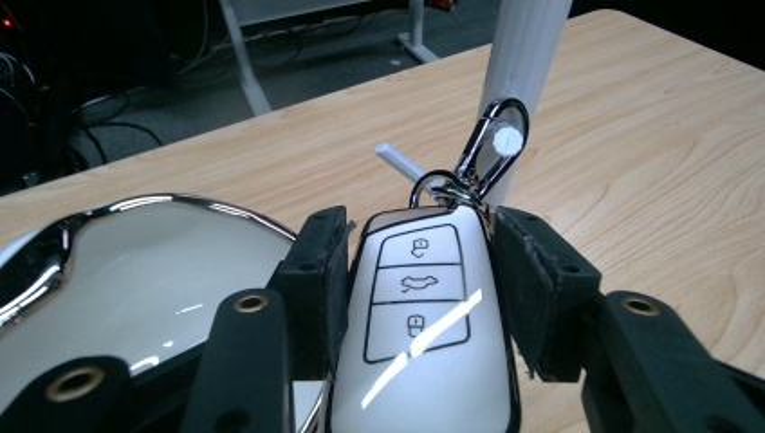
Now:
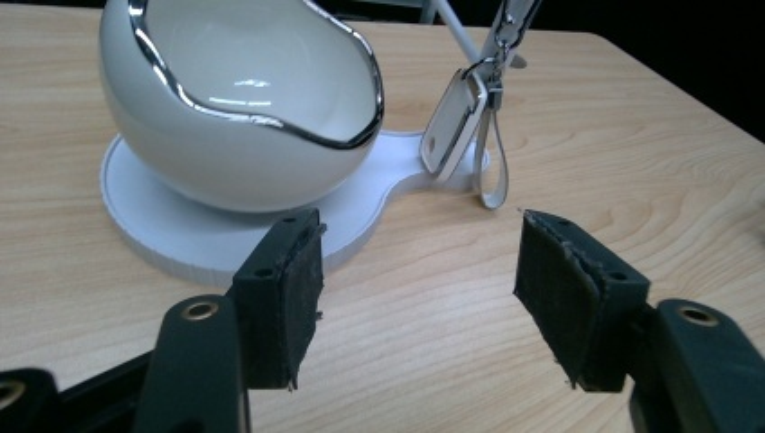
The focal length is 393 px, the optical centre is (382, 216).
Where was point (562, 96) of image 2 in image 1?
[583, 126]
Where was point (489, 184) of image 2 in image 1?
hidden
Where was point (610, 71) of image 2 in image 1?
[637, 61]
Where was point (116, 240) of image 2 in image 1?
out of view
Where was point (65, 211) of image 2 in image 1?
out of view
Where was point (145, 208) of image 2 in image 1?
out of view
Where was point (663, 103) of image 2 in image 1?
[715, 91]
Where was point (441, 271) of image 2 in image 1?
out of view
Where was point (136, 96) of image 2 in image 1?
out of view
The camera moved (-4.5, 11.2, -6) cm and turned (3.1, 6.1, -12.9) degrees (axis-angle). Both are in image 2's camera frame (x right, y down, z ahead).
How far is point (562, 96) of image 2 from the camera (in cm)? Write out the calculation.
Match in image 1: (583, 126)
Lens distortion: small
Corrected for the turn = (583, 126) rotated by (-3.1, -6.1, 12.9) degrees = (543, 192)
Shift in y = 192 - 96 = 96 px
Pixels from centre = 192 - 216 = -24 px
Depth = (focal length × move down - pixels from centre × move ahead) / shift = (393 × 11.2 - (-24) × (-6)) / 96 = (4401.6 - 144) / 96 = 4257.6 / 96 = 44.4 cm
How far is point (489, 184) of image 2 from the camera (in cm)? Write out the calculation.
Match in image 1: hidden, so can't triangulate
Estimated depth ≈ 30.5 cm
